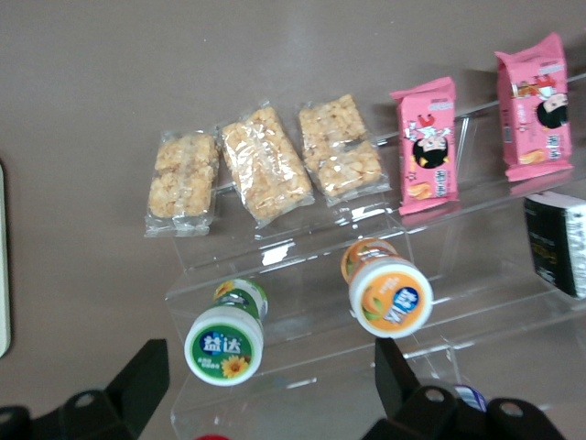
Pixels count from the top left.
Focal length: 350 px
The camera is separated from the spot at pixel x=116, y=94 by 384 mm.
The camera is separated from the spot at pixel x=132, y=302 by 423 mm.
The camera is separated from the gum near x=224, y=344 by 246 mm.
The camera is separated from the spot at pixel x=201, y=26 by 371 mm.
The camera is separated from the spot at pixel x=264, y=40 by 373 mm.
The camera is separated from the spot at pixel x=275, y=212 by 351 mm.
